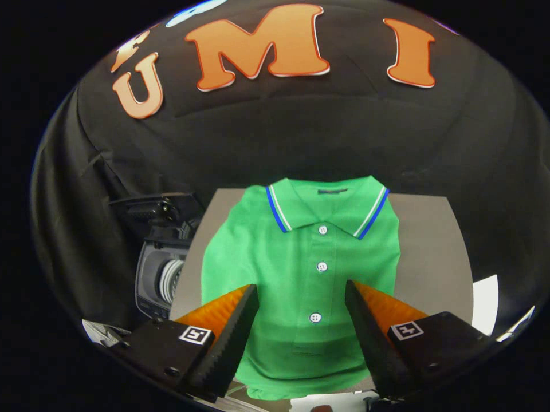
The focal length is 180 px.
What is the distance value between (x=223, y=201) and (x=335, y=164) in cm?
45.8

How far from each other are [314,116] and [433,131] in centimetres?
43.3

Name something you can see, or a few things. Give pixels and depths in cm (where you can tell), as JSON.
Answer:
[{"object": "washing machine", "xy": [158, 274], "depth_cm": 51.5}, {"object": "grey table", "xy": [433, 257]}, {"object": "green polo shirt", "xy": [301, 269]}]

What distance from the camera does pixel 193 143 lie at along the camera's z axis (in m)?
0.631

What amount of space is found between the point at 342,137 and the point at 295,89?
9.14 inches

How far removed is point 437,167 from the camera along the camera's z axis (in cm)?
51.1

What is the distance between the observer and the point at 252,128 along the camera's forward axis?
551 mm

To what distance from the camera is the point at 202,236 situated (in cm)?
25.6

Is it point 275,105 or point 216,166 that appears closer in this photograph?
point 275,105

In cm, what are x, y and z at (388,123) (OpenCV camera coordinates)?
(34.5, -30.6, 44.2)

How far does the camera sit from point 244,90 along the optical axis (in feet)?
1.442

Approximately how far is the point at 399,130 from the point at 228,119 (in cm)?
56.2

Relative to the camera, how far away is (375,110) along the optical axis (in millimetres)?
420

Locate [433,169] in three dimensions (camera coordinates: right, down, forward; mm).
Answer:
(630, -179, 521)

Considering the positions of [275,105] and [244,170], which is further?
[244,170]

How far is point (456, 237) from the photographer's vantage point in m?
0.181

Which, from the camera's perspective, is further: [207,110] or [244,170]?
[244,170]

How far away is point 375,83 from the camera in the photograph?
0.344 m
